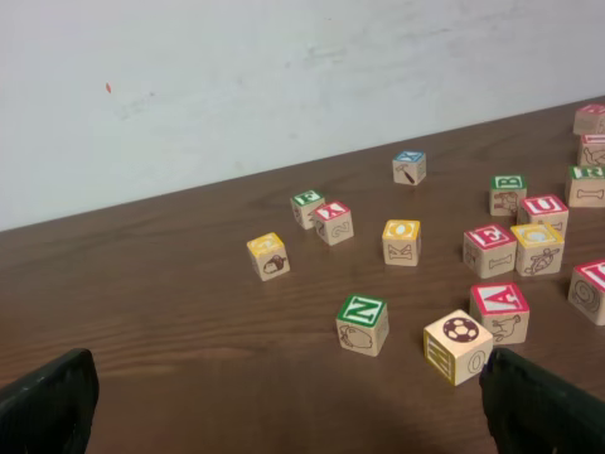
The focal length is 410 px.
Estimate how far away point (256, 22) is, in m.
0.520
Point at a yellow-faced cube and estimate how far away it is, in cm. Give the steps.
Position in the image: (266, 247)
Endpoints: (261, 235), (275, 276)
Span in pixels = √((275 - 261)² + (276 - 235)²) = 43 px
Actual span ≈ 4.1 cm
Distance = focal length × actual span / span in pixels = 410 × 4.1 / 43 = 39.1 cm
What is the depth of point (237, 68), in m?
0.547
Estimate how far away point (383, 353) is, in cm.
29.3
